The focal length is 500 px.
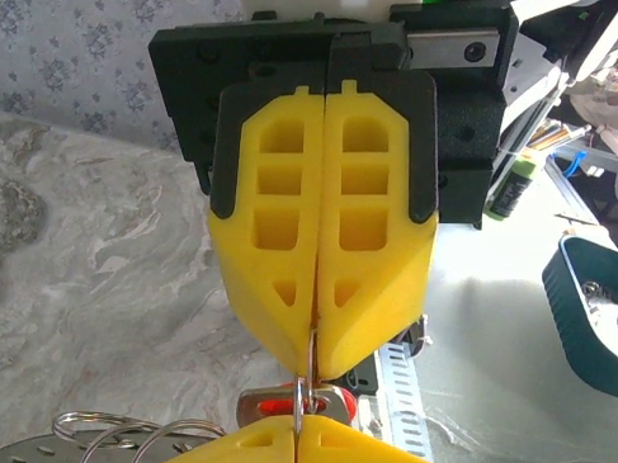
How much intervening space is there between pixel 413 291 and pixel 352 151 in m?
0.04

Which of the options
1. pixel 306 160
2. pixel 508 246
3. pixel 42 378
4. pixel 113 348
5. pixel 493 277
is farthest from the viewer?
pixel 508 246

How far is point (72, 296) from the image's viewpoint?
18.33 inches

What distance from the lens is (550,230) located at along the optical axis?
0.87 m

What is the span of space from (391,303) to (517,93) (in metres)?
0.39

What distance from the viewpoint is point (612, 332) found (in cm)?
67.6

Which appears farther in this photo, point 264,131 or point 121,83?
point 121,83

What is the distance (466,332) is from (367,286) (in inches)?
21.36

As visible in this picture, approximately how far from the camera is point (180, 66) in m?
0.14

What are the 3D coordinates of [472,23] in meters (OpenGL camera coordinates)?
(0.045, 0.057, -0.142)

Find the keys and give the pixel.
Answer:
[300, 400]

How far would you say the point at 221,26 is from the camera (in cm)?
14.0

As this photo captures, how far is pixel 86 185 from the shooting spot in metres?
0.59

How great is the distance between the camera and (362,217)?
109mm

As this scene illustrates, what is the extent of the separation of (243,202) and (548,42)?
0.42m

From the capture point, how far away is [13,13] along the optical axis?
0.65 meters

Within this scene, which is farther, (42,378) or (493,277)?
(493,277)

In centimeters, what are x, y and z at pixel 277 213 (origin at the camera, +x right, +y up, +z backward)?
(-0.7, 0.4, -11.0)
